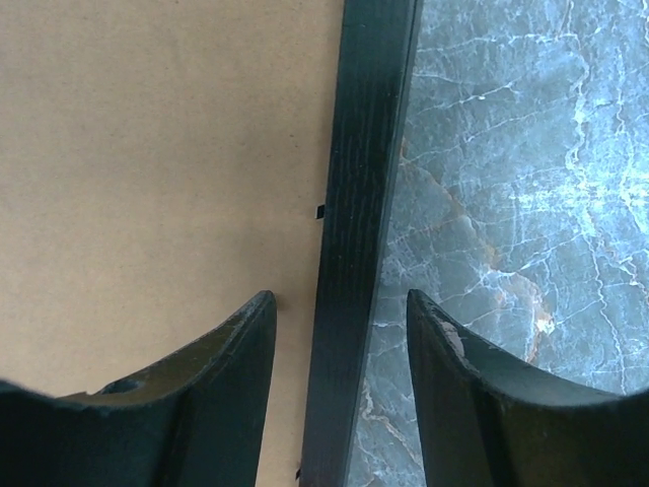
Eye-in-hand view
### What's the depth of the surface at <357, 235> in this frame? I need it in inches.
5.6

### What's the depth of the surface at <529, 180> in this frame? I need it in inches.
5.4

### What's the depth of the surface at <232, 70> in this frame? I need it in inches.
5.4

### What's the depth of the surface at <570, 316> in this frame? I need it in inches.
5.9

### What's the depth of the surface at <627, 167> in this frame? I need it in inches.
5.1

